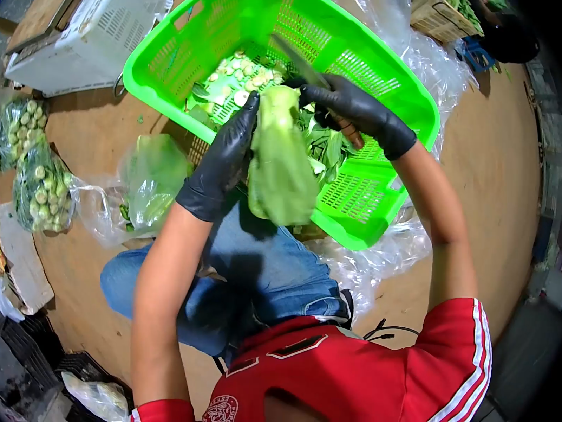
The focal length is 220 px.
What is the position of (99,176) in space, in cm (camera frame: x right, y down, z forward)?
(-68.8, -13.6, 60.2)

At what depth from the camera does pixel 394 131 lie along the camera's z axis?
8.96 inches

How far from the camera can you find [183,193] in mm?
226

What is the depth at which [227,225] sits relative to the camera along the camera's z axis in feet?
1.352

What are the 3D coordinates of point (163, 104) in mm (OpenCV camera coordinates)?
(-210, -198, 318)

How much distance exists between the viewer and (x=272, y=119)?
248 mm

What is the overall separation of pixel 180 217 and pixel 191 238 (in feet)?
0.093

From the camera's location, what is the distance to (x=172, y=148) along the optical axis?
0.599 meters

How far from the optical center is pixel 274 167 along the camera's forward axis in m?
0.241

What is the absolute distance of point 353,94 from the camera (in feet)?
0.736

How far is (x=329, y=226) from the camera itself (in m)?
0.426

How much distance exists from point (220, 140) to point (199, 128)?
0.156m

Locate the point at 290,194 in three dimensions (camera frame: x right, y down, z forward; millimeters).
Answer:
(10, -18, 237)

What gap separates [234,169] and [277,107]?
0.096 m

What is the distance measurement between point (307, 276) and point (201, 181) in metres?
0.328

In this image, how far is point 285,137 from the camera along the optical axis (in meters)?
0.244

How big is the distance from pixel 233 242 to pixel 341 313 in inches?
10.72

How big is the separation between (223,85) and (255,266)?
1.989 ft
